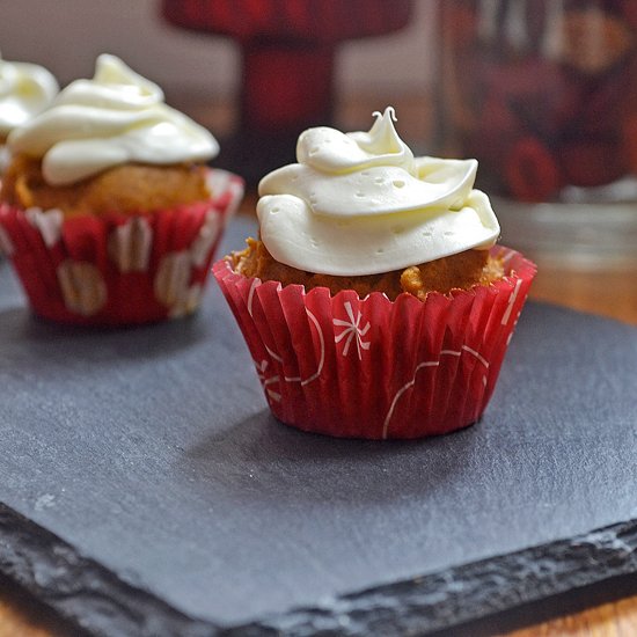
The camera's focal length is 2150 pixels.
Side to side, the width of the cupcake near (375, 288) is about 6.9 centimeters.
The actual length of the white frosting swirl near (371, 204) is close to 5.1 centimeters.
The white frosting swirl near (371, 204) has a depth from the camera of 46.5 centimeters.
